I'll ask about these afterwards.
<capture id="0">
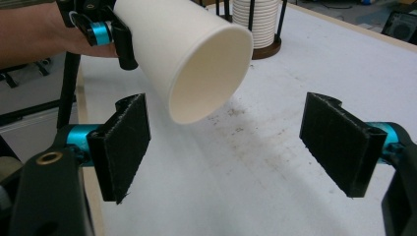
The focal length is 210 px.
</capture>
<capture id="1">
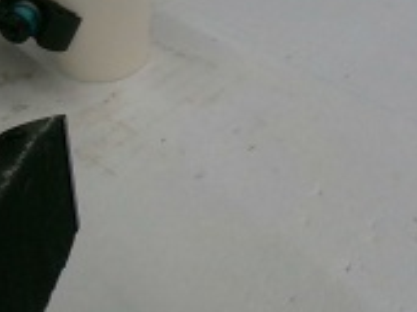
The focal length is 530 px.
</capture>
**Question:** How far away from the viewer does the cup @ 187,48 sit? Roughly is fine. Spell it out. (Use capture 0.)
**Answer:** five inches

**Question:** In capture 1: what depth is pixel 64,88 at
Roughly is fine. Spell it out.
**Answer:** twelve inches

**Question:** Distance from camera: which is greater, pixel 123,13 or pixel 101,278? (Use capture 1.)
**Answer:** pixel 123,13

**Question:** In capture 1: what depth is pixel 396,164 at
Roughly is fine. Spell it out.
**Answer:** ten inches

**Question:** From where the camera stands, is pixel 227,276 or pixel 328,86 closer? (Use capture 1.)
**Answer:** pixel 227,276

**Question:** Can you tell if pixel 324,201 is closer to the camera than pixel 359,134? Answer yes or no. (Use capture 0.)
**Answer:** no

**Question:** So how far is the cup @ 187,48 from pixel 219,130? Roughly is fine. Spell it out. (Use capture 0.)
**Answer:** six inches

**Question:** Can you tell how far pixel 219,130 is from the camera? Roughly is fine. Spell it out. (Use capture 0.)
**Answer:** ten inches

